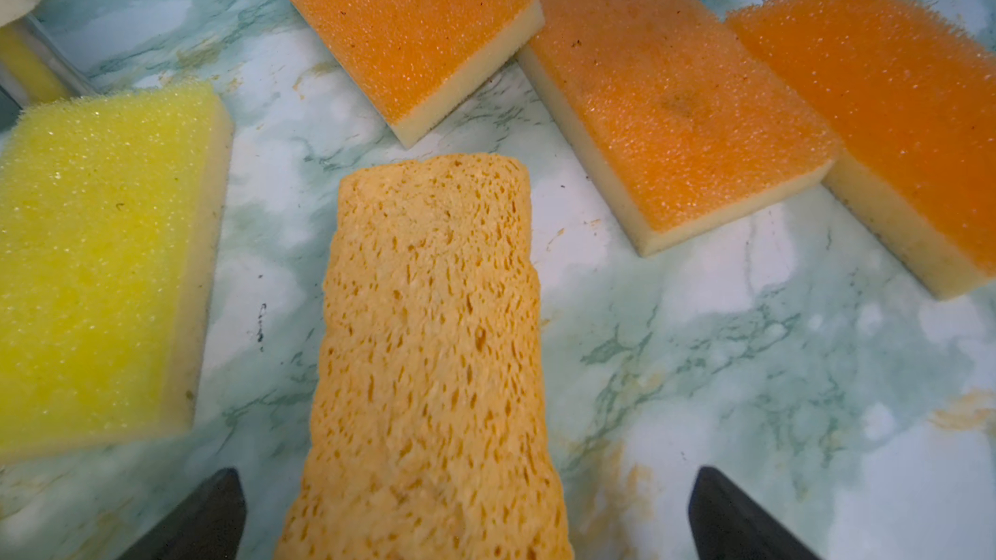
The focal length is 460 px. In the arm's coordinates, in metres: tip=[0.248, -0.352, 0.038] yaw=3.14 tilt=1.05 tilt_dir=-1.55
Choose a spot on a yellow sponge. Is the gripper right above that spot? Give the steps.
Yellow sponge: at (64, 274)
Spot straight below the gripper: (459, 493)
Error right in the picture ≈ -0.115 m
Error up in the picture ≈ 0.055 m
Picture right, in the arm's axes = (cos(yaw), sin(yaw)) = (cos(3.14), sin(3.14)) = (-1.000, 0.002)
Picture up, in the arm's axes = (-sin(yaw), cos(yaw)) = (-0.002, -1.000)
Move = error right * picture right + error up * picture up = -0.115 * (-1.000, 0.002) + 0.055 * (-0.002, -1.000) = (0.115, -0.055) m
New position = tip + move = (0.248, -0.352) + (0.115, -0.055) = (0.363, -0.407) m
Length of the move = sqrt(0.115^2 + (-0.055)^2) = 0.127 m
Lined up (within 0.02 m)? 0.127 >= 0.02, so no
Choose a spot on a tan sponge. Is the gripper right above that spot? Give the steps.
Tan sponge: at (418, 345)
Spot straight below the gripper: (459, 493)
Error right in the picture ≈ -0.009 m
Error up in the picture ≈ 0.028 m
Picture right, in the arm's axes = (cos(yaw), sin(yaw)) = (cos(3.14), sin(3.14)) = (-1.000, 0.002)
Picture up, in the arm's axes = (-sin(yaw), cos(yaw)) = (-0.002, -1.000)
Move = error right * picture right + error up * picture up = -0.009 * (-1.000, 0.002) + 0.028 * (-0.002, -1.000) = (0.009, -0.028) m
New position = tip + move = (0.248, -0.352) + (0.009, -0.028) = (0.257, -0.380) m
Length of the move = sqrt(0.009^2 + (-0.028)^2) = 0.029 m
Lined up (within 0.02 m)? 0.029 >= 0.02, so no
